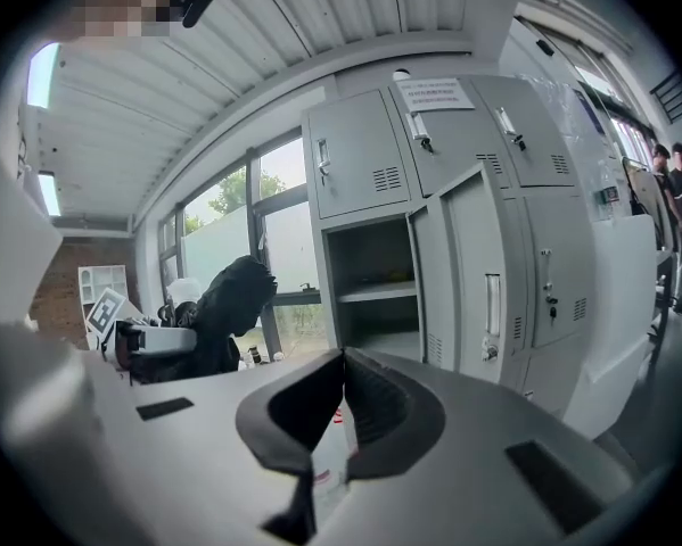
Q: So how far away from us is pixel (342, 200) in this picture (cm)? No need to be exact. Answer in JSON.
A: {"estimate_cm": 45}
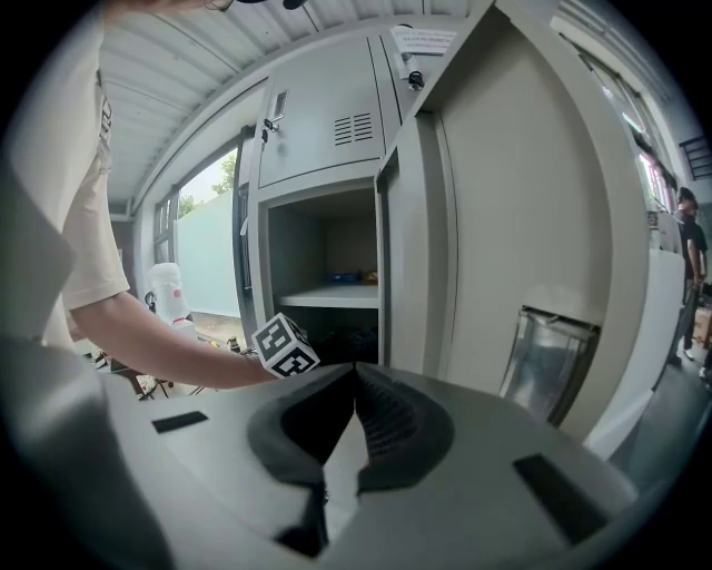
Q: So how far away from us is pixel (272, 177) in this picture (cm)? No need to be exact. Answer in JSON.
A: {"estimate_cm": 28}
